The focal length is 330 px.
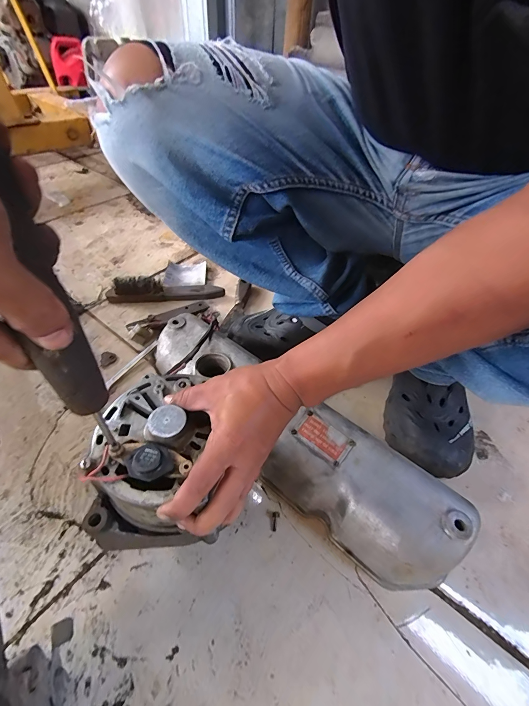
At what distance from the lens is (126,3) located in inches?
45.61

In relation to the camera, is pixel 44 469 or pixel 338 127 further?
pixel 44 469

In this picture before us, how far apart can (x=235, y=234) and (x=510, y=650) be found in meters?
0.498

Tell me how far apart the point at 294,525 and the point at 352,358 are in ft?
0.827

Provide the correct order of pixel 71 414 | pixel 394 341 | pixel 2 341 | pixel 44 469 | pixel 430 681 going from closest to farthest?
pixel 2 341, pixel 394 341, pixel 430 681, pixel 44 469, pixel 71 414

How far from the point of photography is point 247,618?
0.334m

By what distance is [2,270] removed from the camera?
0.444 ft

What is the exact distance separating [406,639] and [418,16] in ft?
1.641

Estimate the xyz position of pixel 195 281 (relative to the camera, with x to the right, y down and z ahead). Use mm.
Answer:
(-152, -158, 728)

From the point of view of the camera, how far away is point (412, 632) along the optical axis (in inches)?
13.05

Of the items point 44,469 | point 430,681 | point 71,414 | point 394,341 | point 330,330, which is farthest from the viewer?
point 71,414

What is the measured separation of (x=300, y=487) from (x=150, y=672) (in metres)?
0.216

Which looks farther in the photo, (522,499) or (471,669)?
(522,499)

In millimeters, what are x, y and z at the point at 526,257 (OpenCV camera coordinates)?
(150, -54, 187)

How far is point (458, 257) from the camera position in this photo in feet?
0.703

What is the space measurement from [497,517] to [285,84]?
21.51 inches

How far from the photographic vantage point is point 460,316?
0.690ft

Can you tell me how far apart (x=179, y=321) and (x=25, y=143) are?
2.880 ft

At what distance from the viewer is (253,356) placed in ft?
1.553

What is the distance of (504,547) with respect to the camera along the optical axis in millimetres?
388

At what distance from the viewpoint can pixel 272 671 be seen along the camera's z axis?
30.6 centimetres

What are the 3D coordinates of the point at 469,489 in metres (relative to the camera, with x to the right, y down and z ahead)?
(0.272, 0.181, 0.436)

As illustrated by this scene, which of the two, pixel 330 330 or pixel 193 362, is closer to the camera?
pixel 330 330
